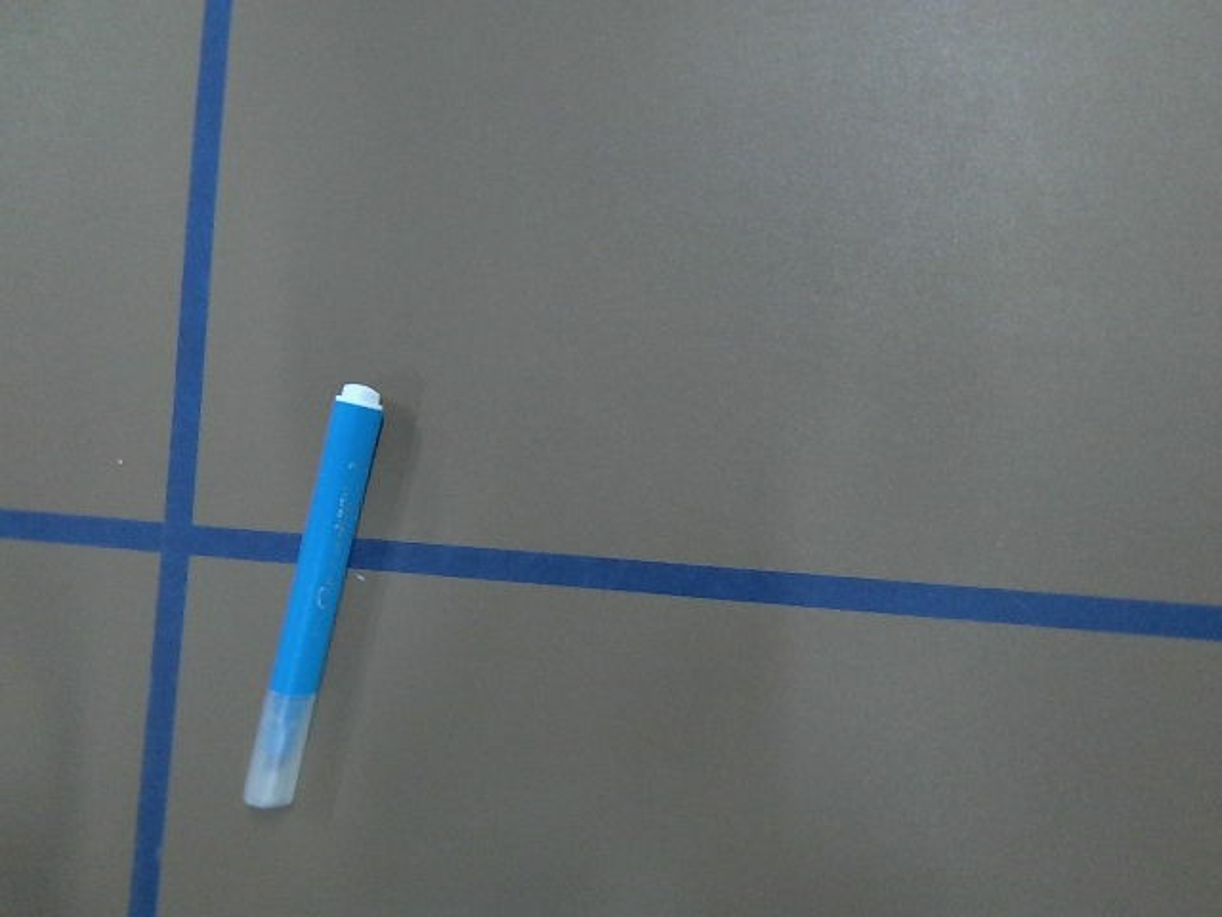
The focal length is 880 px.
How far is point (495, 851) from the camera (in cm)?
27.4
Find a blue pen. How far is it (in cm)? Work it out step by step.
Position in the image: (354, 428)
Edges: (266, 807), (363, 386)
Span in pixels = sqrt((363 - 266)^2 + (807 - 386)^2) = 432 px
Actual span: about 13.4 cm
Distance = focal length * actual span / span in pixels = 880 * 13.4 / 432 = 27.3 cm
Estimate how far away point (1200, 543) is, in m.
0.253
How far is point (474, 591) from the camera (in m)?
0.279
